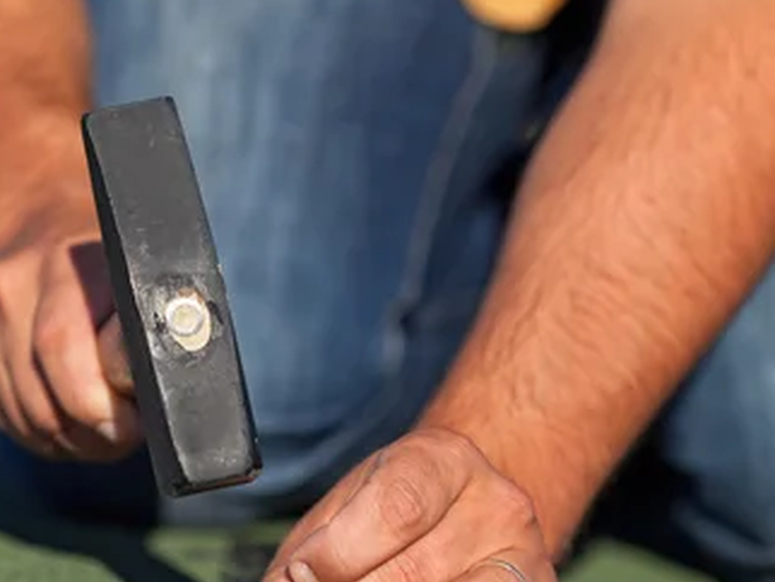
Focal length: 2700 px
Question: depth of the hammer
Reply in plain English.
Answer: The hammer sits 32.7 in from the camera.

